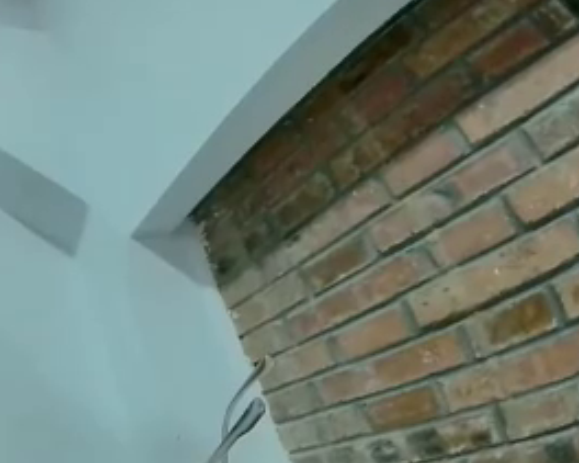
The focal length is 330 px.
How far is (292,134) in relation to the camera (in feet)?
1.98

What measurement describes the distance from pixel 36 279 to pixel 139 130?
0.32 m

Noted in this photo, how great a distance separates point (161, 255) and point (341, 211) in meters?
0.34

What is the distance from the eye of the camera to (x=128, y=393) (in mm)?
420

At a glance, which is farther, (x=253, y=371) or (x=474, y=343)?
(x=253, y=371)

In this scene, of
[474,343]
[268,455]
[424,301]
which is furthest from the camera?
[268,455]

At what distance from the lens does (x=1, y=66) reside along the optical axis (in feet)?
2.42

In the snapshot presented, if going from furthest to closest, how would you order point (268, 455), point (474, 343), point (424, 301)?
point (268, 455)
point (424, 301)
point (474, 343)

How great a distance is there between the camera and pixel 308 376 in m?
0.53

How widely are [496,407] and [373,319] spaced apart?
205 millimetres

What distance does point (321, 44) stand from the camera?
463 millimetres

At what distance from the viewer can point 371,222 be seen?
1.682ft

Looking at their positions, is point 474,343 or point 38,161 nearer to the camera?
point 474,343

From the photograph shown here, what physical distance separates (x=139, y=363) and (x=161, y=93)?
45.7 cm

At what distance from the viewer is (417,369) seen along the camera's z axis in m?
0.44

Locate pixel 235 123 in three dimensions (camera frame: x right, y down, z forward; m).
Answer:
(-0.073, -0.160, 0.501)

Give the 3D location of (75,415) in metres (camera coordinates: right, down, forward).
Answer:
(-0.308, 0.260, 0.361)

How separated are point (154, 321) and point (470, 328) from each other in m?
0.48

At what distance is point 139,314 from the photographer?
51.2 centimetres

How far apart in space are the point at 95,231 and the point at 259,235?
12.26 inches

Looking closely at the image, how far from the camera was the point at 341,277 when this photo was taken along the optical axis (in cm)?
52.5

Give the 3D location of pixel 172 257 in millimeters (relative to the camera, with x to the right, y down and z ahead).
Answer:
(-229, 45, 632)
